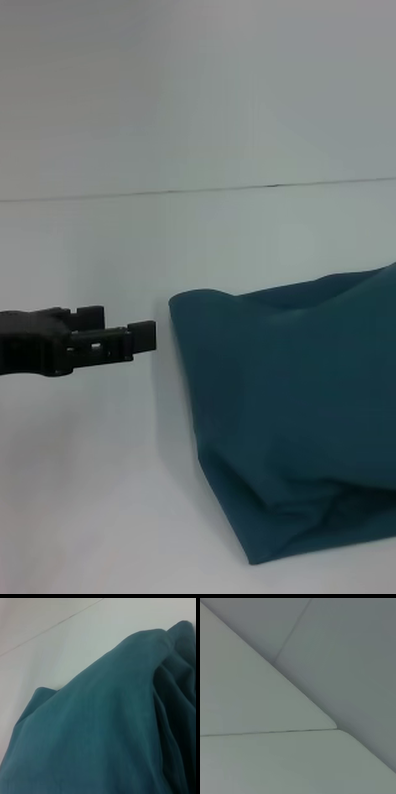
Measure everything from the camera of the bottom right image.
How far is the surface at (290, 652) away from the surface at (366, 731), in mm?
214 mm

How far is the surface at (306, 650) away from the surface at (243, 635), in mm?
151 mm

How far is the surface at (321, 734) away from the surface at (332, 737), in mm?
25 mm

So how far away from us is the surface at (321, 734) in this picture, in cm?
79 cm

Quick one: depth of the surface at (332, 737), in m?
0.81 m

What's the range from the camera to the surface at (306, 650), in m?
0.94 m

